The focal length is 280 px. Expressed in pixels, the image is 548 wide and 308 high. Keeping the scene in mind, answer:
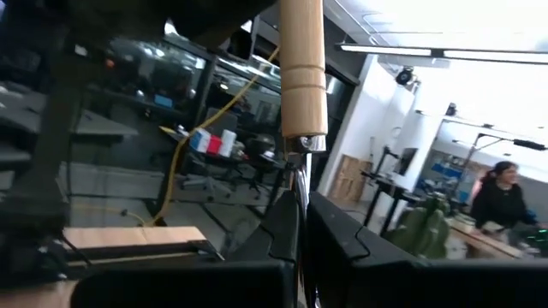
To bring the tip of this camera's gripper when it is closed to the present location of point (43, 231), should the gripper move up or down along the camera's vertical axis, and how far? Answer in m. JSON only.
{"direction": "down", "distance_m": 0.104}

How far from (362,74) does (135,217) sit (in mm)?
4464

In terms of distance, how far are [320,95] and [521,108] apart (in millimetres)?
5373

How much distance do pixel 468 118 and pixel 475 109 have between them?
0.161 meters

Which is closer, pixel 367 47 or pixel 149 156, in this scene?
pixel 367 47

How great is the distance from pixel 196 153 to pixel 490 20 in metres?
3.631

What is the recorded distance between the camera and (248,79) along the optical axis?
4.009 m

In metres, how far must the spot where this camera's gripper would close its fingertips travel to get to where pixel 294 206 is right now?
0.021

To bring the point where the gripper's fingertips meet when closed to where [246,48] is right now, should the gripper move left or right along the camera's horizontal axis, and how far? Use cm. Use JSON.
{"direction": "left", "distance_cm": 3.6}

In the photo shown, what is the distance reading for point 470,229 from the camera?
2.694 metres

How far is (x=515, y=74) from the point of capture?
13.400 ft

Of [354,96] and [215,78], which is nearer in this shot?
[215,78]

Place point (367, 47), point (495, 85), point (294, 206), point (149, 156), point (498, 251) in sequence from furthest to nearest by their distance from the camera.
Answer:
point (495, 85) > point (149, 156) > point (367, 47) > point (498, 251) > point (294, 206)

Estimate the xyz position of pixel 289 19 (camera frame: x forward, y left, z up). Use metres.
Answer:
(0.091, -0.003, 0.044)

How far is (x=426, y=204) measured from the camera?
0.984ft

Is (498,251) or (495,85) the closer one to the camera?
(498,251)

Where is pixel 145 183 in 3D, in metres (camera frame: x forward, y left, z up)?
(3.383, 1.648, -0.355)

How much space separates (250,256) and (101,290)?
0.030 meters

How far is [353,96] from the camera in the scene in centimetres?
531.0

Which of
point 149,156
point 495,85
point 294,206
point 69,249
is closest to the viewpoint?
point 294,206

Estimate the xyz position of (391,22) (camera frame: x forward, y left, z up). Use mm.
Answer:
(4172, -1700, 2002)

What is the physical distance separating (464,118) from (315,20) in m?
5.402

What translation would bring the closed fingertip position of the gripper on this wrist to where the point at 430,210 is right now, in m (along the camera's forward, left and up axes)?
(0.188, -0.152, -0.042)

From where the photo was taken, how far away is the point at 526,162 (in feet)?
11.389

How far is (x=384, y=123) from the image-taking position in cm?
538.2

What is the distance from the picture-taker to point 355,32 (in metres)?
4.917

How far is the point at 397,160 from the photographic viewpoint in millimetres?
3453
